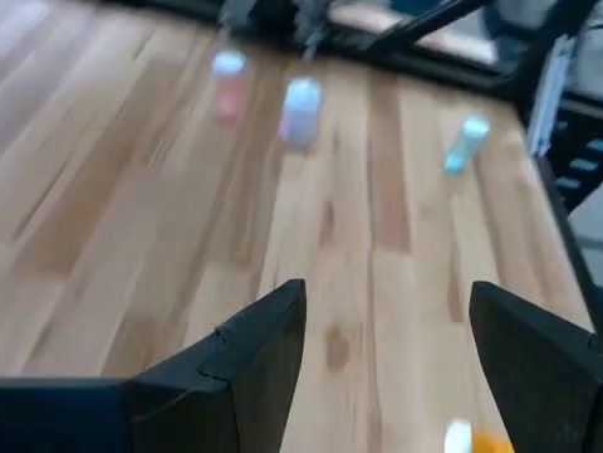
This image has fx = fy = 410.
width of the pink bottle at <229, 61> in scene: 2.9 cm
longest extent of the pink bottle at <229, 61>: 6.7 cm
